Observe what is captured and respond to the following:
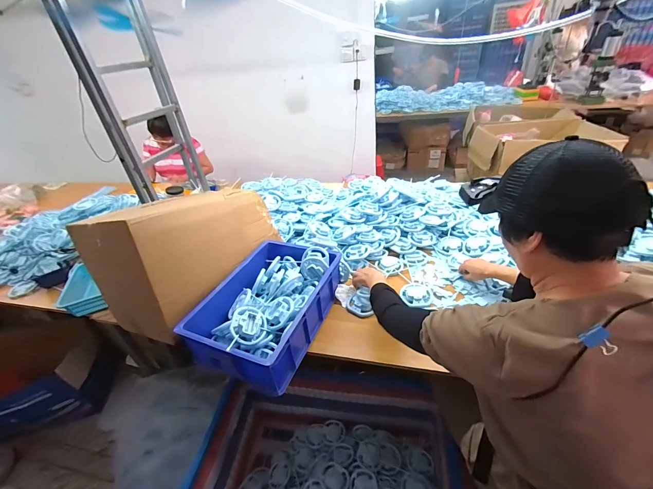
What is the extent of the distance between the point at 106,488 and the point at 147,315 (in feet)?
3.512

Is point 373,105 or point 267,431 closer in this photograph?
point 267,431

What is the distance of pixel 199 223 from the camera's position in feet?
3.001

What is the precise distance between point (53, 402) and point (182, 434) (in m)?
0.783

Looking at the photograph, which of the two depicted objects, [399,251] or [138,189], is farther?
[138,189]

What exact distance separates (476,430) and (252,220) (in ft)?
3.110

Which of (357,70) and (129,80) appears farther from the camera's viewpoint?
(357,70)

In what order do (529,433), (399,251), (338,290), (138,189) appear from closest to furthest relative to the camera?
(529,433)
(338,290)
(399,251)
(138,189)

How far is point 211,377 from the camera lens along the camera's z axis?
4.503 feet

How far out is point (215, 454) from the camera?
3.585ft

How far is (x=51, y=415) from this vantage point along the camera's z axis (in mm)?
1608

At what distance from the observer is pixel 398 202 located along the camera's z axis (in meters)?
1.317

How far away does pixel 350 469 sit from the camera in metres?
1.157

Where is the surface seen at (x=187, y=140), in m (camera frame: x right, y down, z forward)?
(-0.783, -0.585, 1.688)

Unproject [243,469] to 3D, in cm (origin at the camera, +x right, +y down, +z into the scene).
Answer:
(-35.7, 97.3, 129.2)

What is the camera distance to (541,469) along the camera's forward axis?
52.7cm

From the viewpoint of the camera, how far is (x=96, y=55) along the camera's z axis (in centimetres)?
112.2

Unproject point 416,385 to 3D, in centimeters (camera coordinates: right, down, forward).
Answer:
(39.3, 61.5, 130.3)

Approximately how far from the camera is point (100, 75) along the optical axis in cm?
115.0

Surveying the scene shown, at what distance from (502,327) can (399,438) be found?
1.076m

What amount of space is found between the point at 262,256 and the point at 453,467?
3.120 ft

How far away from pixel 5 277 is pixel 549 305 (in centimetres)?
243.2

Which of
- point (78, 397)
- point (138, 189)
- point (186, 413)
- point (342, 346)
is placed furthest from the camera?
point (78, 397)
